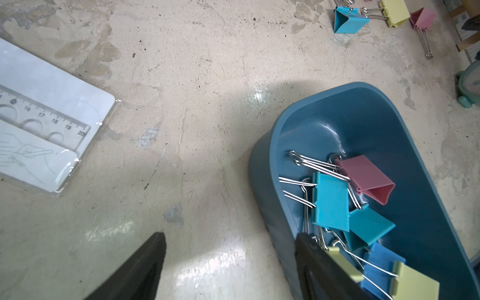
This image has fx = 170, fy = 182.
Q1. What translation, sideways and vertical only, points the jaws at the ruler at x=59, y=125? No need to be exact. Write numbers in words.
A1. thirteen centimetres to the left, four centimetres up

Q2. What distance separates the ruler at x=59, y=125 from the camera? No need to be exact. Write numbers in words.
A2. thirteen centimetres

